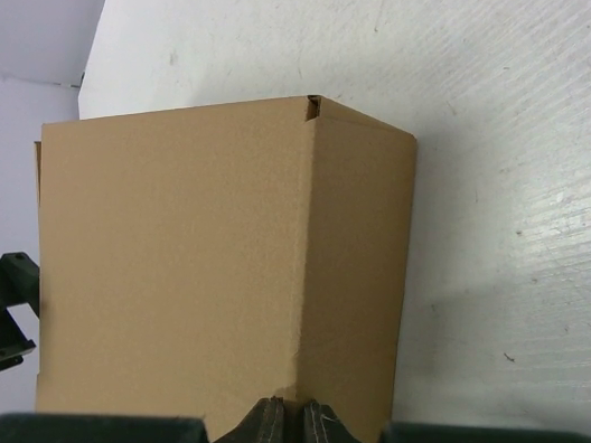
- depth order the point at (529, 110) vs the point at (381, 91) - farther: The point at (381, 91).
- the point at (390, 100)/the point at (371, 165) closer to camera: The point at (371, 165).
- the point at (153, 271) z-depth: 186 mm.
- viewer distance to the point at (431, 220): 157 mm.
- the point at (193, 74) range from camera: 331 mm.
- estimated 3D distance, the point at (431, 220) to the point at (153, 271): 114 mm.
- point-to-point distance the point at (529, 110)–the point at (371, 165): 48 mm.
